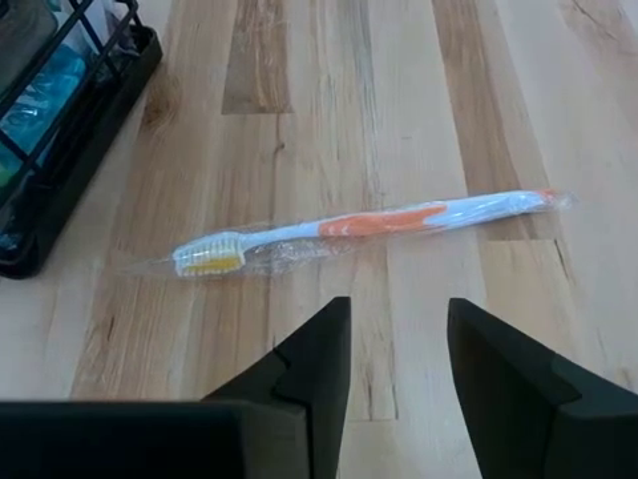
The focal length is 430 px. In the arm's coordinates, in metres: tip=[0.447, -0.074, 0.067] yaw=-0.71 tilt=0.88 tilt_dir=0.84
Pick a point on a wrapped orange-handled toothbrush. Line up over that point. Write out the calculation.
Wrapped orange-handled toothbrush: at (372, 222)
Going straight down, the gripper lands at: (380, 381)
Error right in the picture ≈ -0.003 m
Error up in the picture ≈ 0.074 m
Picture right, in the arm's axes = (cos(yaw), sin(yaw)) = (cos(-0.71), sin(-0.71)) = (0.758, -0.652)
Picture up, in the arm's axes = (-sin(yaw), cos(yaw)) = (0.652, 0.758)
Move = error right · picture right + error up · picture up = -0.003 · (0.758, -0.652) + 0.074 · (0.652, 0.758) = (0.046, 0.058) m
Target = tip + move = (0.447, -0.074) + (0.046, 0.058) = (0.493, -0.016) m
Distance to move = √(0.046² + 0.058²) = 0.074 m
Lined up before the move (within 0.02 m)? 0.074 ≥ 0.02, so no
